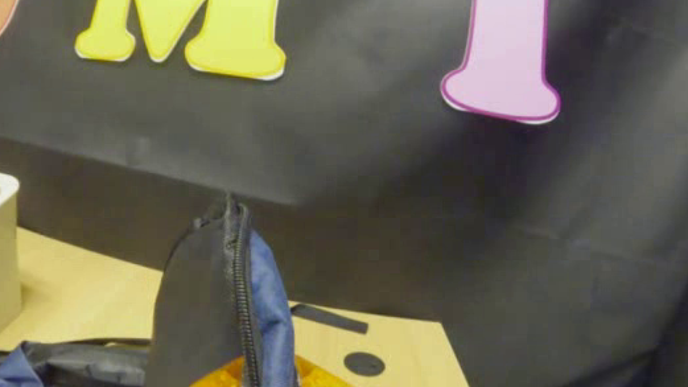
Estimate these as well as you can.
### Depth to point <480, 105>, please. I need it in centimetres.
Its depth is about 52.4 centimeters.

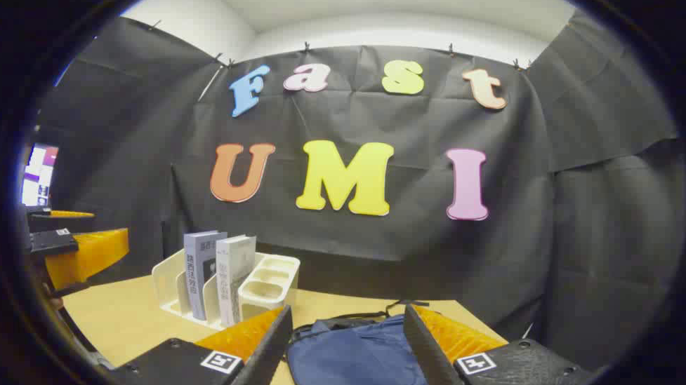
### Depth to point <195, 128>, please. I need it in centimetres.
Its depth is about 107.2 centimeters.

